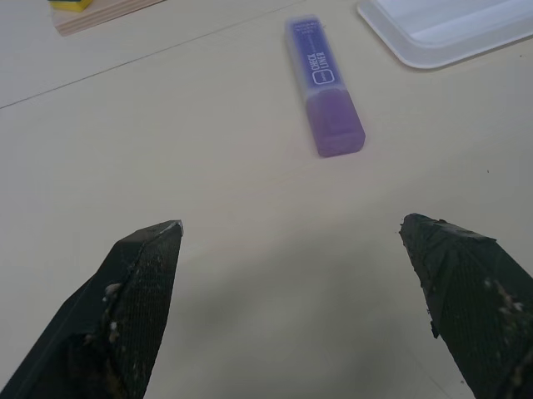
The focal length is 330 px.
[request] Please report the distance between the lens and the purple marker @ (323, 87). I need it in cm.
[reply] It's about 18.9 cm away.
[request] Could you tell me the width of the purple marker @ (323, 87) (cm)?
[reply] 2.5 cm, roughly.
